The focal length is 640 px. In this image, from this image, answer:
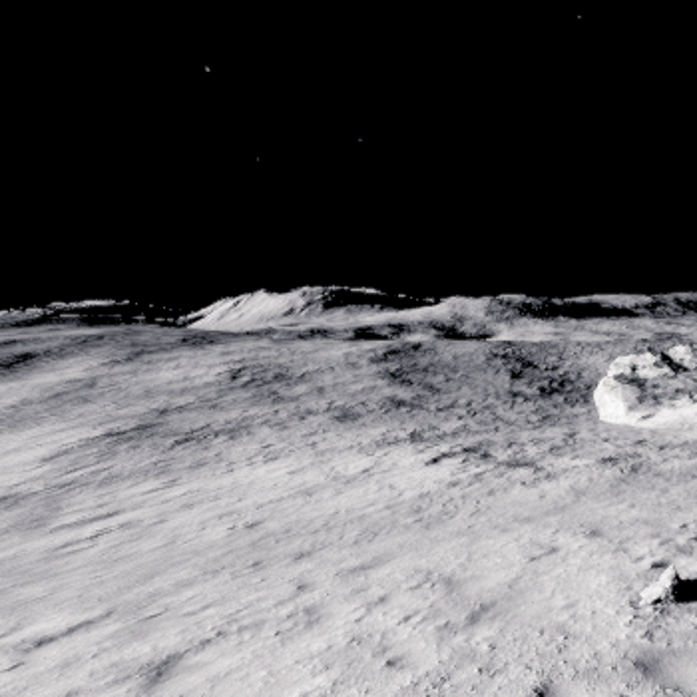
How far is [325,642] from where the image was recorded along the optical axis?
869 cm

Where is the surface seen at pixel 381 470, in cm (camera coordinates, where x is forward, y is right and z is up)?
(2649, 154, -501)

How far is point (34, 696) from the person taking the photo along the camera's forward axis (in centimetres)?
896

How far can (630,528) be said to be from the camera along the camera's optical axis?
36.5 feet

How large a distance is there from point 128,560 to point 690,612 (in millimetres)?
13229

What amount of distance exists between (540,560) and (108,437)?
49.3 metres

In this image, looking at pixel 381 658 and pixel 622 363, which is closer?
pixel 381 658

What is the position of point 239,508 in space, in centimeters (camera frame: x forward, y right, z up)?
(2196, -332, -521)

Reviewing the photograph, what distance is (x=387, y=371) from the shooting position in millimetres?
78765

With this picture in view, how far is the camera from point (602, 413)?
43519 millimetres

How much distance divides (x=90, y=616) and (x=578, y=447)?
19728 millimetres

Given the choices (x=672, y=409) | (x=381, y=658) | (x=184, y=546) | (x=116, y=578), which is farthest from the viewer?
(x=672, y=409)

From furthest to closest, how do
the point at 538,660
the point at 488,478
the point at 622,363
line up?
the point at 622,363
the point at 488,478
the point at 538,660

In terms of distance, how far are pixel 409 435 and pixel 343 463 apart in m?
11.1

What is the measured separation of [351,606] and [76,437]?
167 ft

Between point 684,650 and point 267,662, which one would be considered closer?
point 684,650

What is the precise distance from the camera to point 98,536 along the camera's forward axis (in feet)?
68.8

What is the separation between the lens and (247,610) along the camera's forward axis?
10.7m

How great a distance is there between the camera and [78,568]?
16632 mm

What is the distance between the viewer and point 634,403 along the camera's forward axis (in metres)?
41.3

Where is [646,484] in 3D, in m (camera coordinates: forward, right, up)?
(14.83, 7.27, -3.36)

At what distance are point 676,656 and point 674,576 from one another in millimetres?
1542
